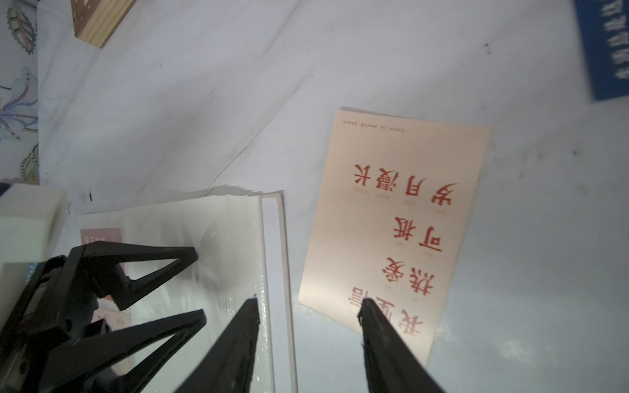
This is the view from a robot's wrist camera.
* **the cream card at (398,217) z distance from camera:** 5.8 in
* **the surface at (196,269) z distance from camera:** 9.0 in
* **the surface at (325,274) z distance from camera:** 6.8 in
